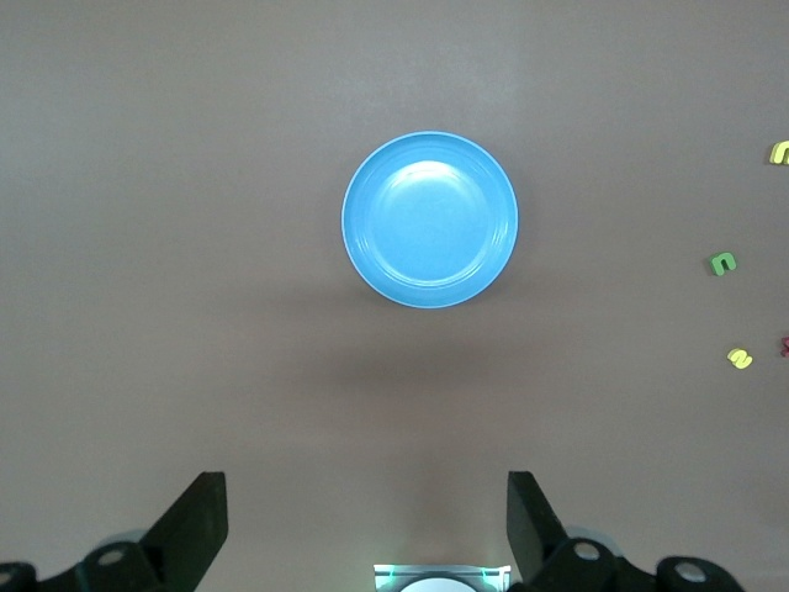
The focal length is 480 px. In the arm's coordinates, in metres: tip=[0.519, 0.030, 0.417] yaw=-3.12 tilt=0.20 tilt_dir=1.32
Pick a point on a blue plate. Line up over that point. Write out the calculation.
Blue plate: at (428, 209)
Going straight down, the gripper lands at: (408, 256)
Offset right in the image ≈ 0.024 m
Offset up in the image ≈ 0.054 m
Image right, in the arm's axes = (cos(yaw), sin(yaw)) = (cos(-3.12), sin(-3.12)) = (-1.000, -0.022)
Image up, in the arm's axes = (-sin(yaw), cos(yaw)) = (0.022, -1.000)
Move = offset right × image right + offset up × image up = 0.024 × (-1.000, -0.022) + 0.054 × (0.022, -1.000) = (-0.023, -0.055) m
Goal = tip + move = (0.519, 0.030) + (-0.023, -0.055) = (0.496, -0.025) m
Length of the move = √((-0.023)² + (-0.055)²) = 0.060 m
Lined up already (within 0.02 m)? 0.060 ≥ 0.02, so no
